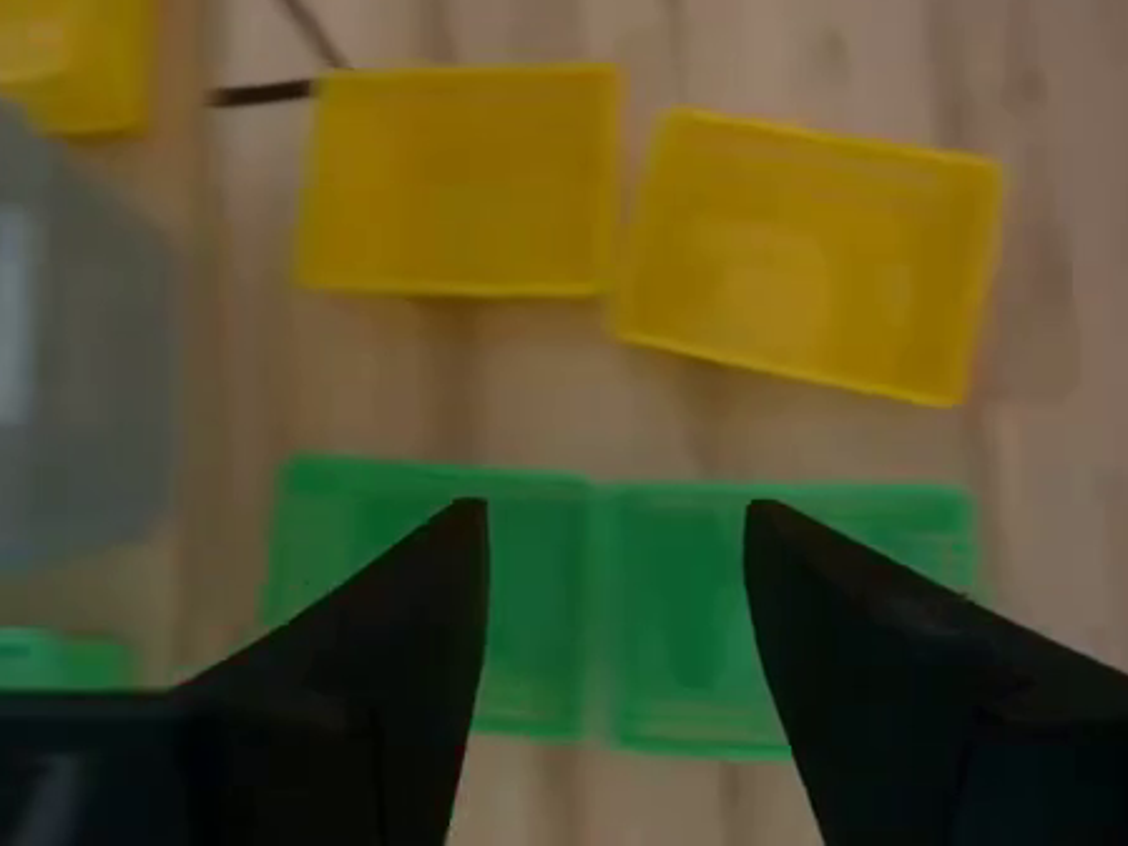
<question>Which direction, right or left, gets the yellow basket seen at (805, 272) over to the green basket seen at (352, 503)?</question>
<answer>Left.</answer>
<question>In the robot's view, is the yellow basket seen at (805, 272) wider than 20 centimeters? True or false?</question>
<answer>False.</answer>
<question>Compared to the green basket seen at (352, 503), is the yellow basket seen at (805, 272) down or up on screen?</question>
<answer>Up.</answer>
